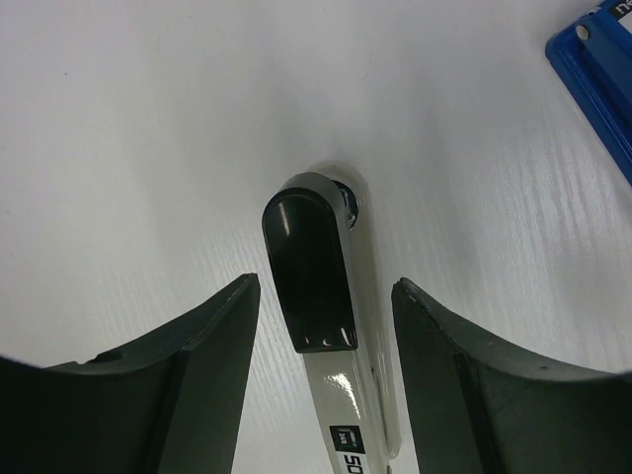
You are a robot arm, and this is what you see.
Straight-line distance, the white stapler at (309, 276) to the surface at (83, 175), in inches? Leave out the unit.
6.6
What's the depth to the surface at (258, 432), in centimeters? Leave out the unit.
22.1
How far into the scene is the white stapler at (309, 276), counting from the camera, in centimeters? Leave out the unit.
12.6
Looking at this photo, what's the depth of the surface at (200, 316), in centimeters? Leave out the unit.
10.0
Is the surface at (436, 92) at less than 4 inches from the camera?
No.
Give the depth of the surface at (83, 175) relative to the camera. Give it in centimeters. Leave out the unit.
21.9
